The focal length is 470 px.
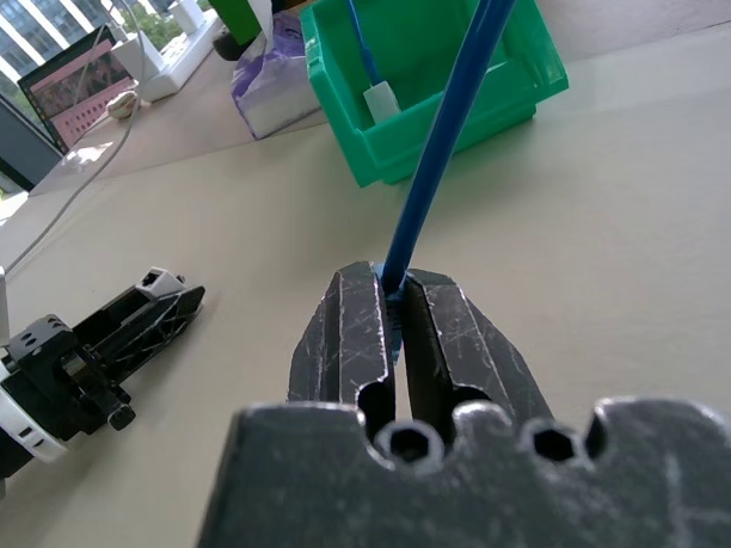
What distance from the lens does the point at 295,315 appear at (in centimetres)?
26.1

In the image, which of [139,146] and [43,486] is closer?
[43,486]

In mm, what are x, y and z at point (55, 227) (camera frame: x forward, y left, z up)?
(549, 371, 56)

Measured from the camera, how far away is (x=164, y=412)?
258 mm

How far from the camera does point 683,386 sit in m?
0.15

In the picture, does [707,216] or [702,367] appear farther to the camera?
[707,216]

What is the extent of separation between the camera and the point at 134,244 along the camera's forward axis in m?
0.41

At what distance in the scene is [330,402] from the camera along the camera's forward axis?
0.202ft

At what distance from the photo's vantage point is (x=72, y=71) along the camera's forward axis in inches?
29.63

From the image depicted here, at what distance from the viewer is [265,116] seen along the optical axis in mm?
389

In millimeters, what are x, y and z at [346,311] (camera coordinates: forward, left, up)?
(77, 3, -6)

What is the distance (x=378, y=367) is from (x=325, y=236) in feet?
0.76

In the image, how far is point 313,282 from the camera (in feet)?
0.89

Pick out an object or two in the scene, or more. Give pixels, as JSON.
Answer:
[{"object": "blue cable", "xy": [450, 128]}]

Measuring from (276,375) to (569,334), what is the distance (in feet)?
0.46

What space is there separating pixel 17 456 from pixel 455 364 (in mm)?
258

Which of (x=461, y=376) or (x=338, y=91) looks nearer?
(x=461, y=376)

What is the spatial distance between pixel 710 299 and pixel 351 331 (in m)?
0.16
